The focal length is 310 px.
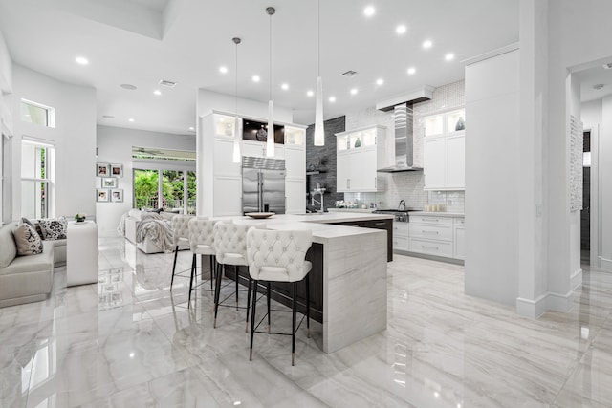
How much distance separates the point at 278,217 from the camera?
4.33 meters

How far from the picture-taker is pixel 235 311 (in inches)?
128

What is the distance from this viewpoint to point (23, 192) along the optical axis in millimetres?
5707

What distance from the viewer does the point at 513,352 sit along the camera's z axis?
2406 millimetres

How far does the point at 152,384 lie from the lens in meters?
1.99

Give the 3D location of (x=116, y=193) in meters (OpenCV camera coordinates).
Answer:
(-5.96, -0.33, 9.86)

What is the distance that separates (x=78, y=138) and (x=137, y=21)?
11.0 feet

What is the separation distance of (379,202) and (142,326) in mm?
5790

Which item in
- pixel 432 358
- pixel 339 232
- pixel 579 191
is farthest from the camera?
pixel 579 191

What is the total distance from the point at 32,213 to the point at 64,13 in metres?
3.96

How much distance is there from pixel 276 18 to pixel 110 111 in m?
6.38

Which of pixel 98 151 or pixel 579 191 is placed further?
pixel 98 151

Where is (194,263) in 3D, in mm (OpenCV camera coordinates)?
(-1331, 708, 3752)

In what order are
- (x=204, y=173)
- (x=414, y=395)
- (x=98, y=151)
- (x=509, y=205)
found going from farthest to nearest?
(x=98, y=151)
(x=204, y=173)
(x=509, y=205)
(x=414, y=395)

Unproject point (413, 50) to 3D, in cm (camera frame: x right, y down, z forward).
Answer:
(162, -232, 474)

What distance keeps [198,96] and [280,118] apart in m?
1.94

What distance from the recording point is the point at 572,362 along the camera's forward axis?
88.7 inches

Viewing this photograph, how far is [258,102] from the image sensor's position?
23.5 feet

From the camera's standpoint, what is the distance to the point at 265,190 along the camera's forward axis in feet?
21.7

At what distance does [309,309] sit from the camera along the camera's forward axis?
113 inches

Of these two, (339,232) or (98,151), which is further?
(98,151)

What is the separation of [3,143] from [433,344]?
6.69 meters

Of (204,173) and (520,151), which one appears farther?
(204,173)
